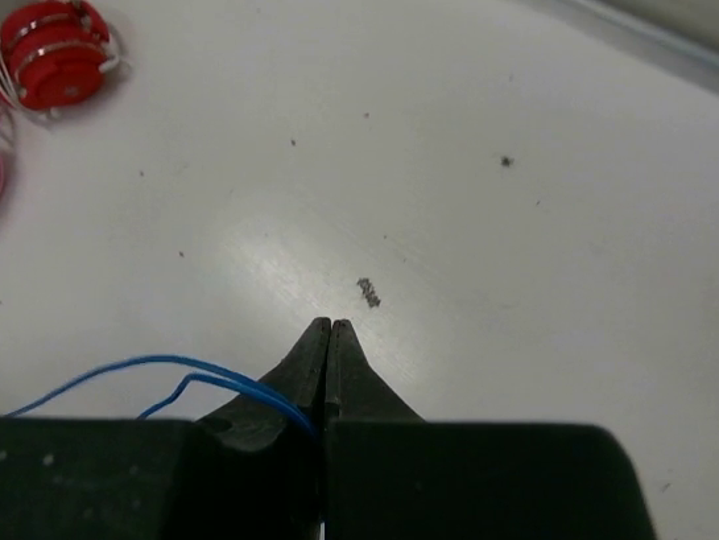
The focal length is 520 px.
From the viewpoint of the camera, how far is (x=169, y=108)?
55.3cm

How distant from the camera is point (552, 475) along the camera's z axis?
3.2 cm

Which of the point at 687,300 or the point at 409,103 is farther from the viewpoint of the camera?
the point at 409,103

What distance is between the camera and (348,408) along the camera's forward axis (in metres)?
0.083

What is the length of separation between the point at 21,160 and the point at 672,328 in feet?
2.203

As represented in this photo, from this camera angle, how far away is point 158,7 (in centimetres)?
59.7

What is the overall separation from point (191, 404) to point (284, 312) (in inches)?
4.56

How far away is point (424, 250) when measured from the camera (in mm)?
452

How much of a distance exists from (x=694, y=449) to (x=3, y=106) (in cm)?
76.7

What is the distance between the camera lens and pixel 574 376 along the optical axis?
40.0 centimetres

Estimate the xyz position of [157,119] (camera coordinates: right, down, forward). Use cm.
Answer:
(-21.8, -16.3, 55.2)

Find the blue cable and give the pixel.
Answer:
(193, 376)

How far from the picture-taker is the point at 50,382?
1.622ft

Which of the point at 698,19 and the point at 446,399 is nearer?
the point at 446,399

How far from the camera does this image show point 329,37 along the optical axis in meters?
0.535

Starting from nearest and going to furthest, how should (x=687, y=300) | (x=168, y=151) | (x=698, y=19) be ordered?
(x=687, y=300), (x=698, y=19), (x=168, y=151)

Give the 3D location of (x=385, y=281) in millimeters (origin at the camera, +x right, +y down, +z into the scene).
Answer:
(23, 10, 451)

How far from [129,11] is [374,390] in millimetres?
671
